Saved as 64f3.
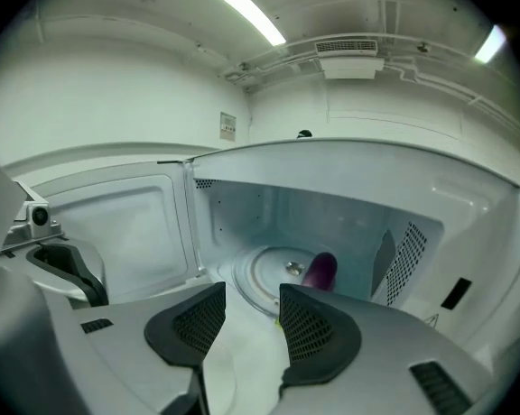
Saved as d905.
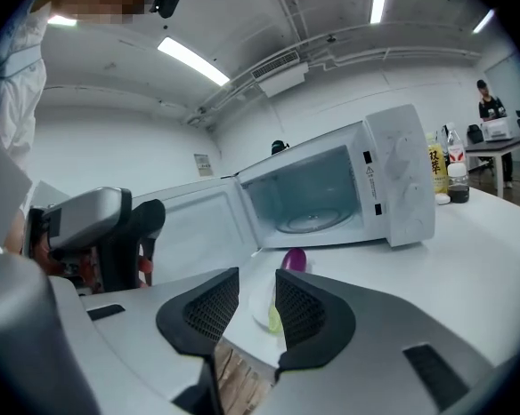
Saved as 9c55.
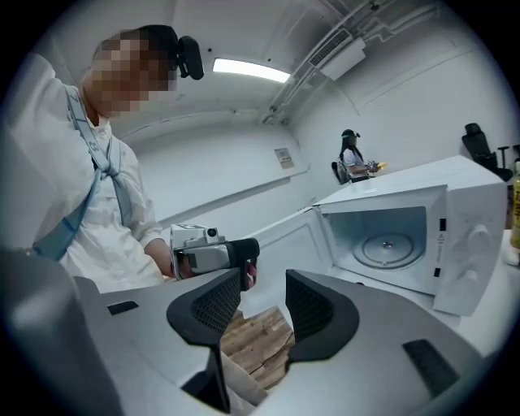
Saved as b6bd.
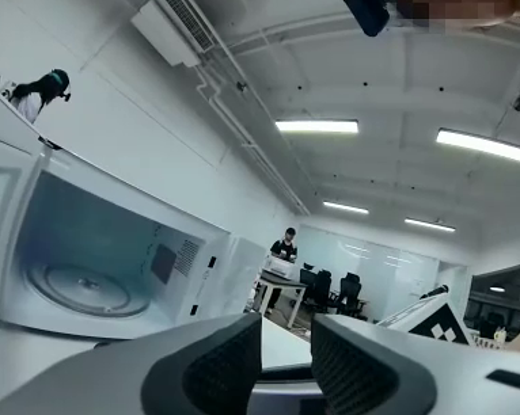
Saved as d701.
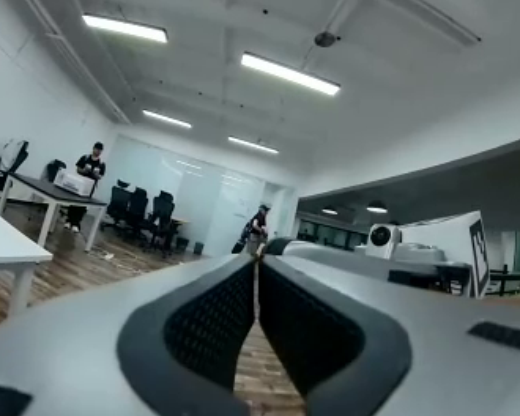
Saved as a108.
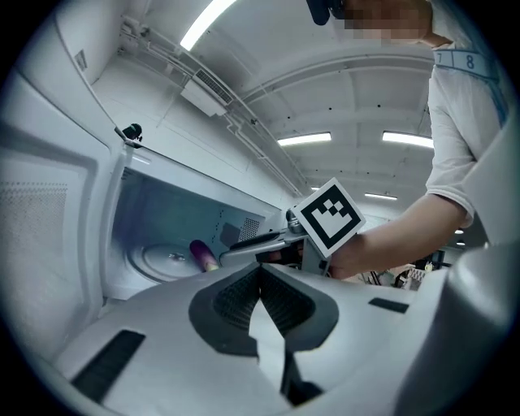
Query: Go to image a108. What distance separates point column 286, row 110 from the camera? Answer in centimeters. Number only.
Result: 251.0
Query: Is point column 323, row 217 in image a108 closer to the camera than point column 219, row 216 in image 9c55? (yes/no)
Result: Yes.
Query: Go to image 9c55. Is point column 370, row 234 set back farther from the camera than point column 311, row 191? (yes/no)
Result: No.
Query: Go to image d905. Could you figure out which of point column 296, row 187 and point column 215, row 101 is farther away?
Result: point column 215, row 101
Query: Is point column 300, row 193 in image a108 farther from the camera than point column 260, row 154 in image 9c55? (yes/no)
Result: Yes.
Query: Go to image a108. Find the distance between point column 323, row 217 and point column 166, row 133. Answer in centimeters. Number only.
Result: 296.3
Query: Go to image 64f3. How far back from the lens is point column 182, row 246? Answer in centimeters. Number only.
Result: 23.4
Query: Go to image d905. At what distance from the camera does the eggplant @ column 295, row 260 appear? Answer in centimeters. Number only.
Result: 24.1
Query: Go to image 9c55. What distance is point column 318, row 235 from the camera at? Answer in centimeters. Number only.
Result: 37.9
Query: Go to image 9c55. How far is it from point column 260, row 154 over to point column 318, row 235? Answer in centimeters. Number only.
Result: 259.9
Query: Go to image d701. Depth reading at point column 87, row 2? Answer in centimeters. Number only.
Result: 235.8
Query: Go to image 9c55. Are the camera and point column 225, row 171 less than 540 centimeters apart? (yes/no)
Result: Yes.
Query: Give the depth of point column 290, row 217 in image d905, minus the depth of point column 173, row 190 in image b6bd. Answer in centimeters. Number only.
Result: -266.2
